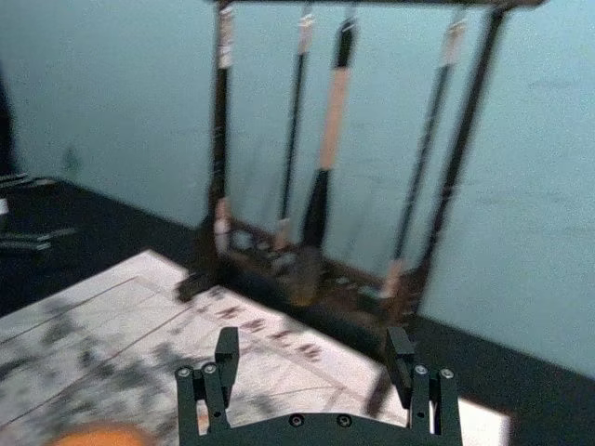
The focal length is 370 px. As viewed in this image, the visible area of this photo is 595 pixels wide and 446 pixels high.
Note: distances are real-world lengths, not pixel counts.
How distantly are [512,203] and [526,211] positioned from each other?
0.59 inches

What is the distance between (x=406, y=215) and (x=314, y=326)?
0.636ft

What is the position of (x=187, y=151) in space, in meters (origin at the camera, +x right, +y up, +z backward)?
(-0.173, 0.115, -0.588)

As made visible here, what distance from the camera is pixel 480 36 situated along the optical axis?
13.99 inches

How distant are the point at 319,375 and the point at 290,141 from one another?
227 mm

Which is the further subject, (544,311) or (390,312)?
(544,311)

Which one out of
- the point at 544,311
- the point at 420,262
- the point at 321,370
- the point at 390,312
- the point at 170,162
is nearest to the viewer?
the point at 420,262

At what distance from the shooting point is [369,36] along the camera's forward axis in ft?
1.325

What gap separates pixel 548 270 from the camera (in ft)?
1.254

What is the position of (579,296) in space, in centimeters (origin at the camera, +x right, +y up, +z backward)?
(29.4, -7.6, -37.5)

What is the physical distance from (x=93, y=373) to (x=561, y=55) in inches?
20.39

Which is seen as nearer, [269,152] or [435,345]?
[435,345]

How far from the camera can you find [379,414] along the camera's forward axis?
0.325 m

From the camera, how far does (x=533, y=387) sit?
0.369 m

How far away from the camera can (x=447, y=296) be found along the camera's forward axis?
1.454 feet

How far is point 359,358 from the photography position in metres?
0.385

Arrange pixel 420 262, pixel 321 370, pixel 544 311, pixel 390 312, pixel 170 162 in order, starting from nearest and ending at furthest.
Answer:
pixel 420 262
pixel 390 312
pixel 321 370
pixel 544 311
pixel 170 162

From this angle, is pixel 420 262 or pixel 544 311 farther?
pixel 544 311

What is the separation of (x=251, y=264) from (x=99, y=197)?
1.465ft

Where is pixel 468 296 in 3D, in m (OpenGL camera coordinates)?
(0.205, -0.087, -0.431)

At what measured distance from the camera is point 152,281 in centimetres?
47.6

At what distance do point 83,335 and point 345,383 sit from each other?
27.2 centimetres

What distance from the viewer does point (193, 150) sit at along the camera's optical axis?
1.904ft
